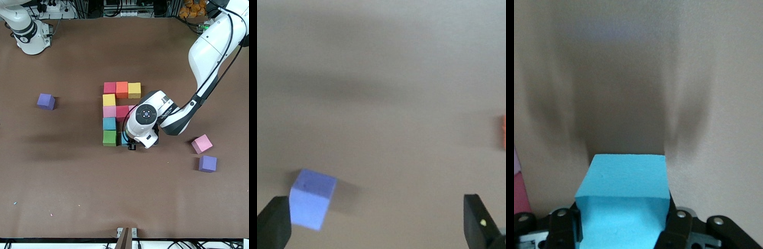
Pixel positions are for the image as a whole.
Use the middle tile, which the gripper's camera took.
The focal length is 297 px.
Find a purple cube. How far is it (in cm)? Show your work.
Location: (311, 198)
Edge pixels: (290, 193), (329, 206)
Size in the image = sqrt((329 - 290)^2 + (206 - 193)^2) = 41 px
Real size ≈ 6.1 cm
Distance = focal length * real size / size in the image = 297 * 6.1 / 41 = 44.2 cm
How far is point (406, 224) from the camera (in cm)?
52.0
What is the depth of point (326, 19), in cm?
42.5
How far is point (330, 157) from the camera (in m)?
0.49
